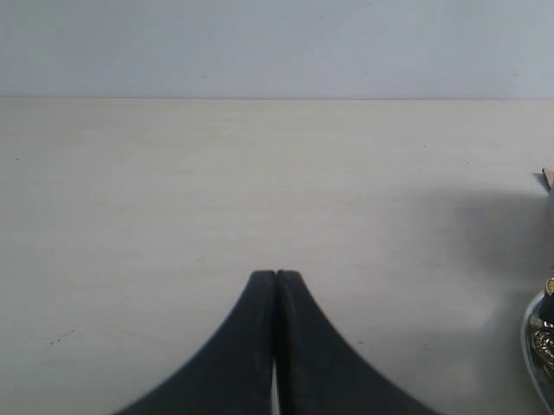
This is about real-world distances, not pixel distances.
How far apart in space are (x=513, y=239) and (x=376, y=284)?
0.158m

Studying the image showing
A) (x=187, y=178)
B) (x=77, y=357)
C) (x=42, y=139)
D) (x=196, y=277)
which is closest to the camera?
(x=77, y=357)

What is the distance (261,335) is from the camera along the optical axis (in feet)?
0.270

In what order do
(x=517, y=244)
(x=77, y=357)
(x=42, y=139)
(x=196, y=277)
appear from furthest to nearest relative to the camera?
(x=42, y=139) → (x=517, y=244) → (x=196, y=277) → (x=77, y=357)

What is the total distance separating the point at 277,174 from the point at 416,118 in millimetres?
263

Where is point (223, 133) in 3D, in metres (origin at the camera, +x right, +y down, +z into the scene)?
(-0.068, -0.072, 0.560)

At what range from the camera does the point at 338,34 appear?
61.2 cm

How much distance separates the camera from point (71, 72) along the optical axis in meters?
0.598

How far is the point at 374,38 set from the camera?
0.623 meters

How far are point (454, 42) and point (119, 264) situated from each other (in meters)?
0.564

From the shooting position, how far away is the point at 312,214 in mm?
429

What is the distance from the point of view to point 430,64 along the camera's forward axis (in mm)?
658

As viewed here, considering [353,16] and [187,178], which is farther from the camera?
[353,16]

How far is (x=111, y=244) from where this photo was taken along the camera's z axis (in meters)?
0.382

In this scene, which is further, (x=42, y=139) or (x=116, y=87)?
(x=116, y=87)

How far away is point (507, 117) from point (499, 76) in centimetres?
8.1

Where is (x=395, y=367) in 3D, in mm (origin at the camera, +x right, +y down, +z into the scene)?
(82, 124, 296)

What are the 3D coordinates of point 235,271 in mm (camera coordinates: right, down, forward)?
(-33, 71, 361)

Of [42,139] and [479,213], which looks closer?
[479,213]

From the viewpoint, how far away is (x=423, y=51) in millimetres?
644

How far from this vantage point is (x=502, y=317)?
13.23 inches

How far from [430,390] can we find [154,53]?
1.713ft

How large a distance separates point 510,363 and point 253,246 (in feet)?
0.707
